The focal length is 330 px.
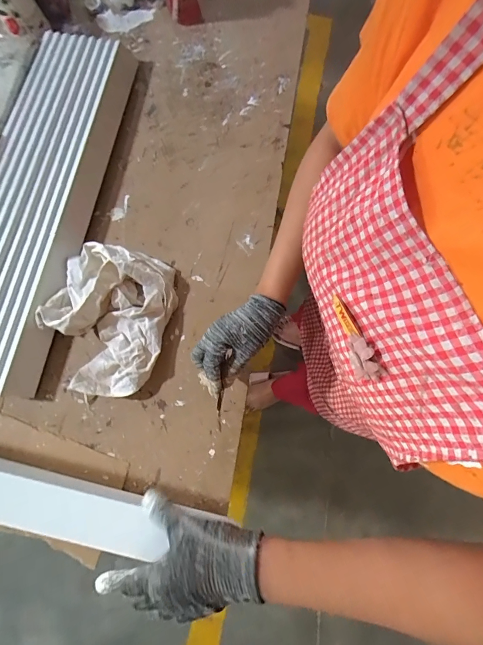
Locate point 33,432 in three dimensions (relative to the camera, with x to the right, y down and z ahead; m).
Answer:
(-0.319, 0.166, 0.534)

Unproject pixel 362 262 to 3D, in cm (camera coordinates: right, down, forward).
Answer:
(8.6, -4.4, 23.4)

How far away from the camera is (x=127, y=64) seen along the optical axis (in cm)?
62.5

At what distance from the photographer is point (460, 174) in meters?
0.179

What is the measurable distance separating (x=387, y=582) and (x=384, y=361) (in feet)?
0.743

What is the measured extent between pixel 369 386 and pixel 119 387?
391mm

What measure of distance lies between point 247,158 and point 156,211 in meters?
0.198

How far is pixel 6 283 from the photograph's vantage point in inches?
21.74

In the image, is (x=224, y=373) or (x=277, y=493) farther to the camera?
(x=277, y=493)

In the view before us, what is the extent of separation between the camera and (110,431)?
533 mm

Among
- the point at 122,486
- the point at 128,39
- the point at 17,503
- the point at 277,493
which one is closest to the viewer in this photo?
the point at 17,503

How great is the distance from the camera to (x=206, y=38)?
0.648 meters

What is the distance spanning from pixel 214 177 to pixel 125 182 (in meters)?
0.164

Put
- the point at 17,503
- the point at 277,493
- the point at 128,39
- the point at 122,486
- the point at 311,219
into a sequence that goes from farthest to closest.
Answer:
the point at 277,493 > the point at 128,39 > the point at 122,486 > the point at 17,503 > the point at 311,219

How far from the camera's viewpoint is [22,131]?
1.867 feet

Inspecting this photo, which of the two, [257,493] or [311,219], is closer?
[311,219]

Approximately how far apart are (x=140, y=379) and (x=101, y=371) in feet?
0.222

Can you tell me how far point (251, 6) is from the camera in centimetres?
67.1

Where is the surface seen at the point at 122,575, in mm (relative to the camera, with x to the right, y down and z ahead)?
(-119, 249, 357)

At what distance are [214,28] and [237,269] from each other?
20.87 inches

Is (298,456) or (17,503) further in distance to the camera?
(298,456)

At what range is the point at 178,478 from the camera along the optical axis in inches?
20.30

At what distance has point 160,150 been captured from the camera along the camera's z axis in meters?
0.616
